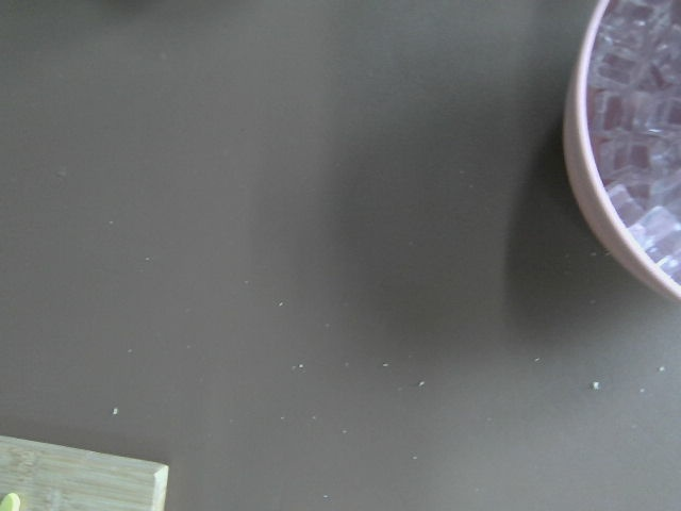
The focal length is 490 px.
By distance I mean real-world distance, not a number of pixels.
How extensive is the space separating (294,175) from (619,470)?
259 millimetres

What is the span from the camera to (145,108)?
0.327 m

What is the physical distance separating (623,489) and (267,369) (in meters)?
0.217

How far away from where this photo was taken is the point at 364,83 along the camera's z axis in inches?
12.24

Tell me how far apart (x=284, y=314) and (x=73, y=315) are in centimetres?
14.1

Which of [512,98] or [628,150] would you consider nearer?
[628,150]

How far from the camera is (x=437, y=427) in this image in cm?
29.3

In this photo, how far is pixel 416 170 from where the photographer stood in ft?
0.998

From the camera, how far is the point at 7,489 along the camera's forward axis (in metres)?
0.302

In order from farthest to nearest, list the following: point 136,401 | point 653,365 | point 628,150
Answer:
point 136,401 > point 653,365 > point 628,150

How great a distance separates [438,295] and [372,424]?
0.087m

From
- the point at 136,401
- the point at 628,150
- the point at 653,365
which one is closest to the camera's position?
the point at 628,150

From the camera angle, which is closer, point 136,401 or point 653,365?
point 653,365

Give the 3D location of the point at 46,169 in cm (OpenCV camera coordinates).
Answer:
(-20.0, -5.7, 33.2)

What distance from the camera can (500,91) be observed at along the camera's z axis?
11.87 inches

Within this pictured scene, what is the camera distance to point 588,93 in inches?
10.38

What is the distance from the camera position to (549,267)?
29.2 centimetres

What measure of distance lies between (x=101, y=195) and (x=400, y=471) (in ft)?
0.851

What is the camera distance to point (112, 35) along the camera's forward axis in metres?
0.333

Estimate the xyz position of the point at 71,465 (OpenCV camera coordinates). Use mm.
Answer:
(-165, 130, 300)

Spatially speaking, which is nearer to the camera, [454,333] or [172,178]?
[454,333]

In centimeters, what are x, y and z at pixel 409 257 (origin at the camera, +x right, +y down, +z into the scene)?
(4.1, 0.2, 30.1)

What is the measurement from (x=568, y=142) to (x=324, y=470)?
0.227 m
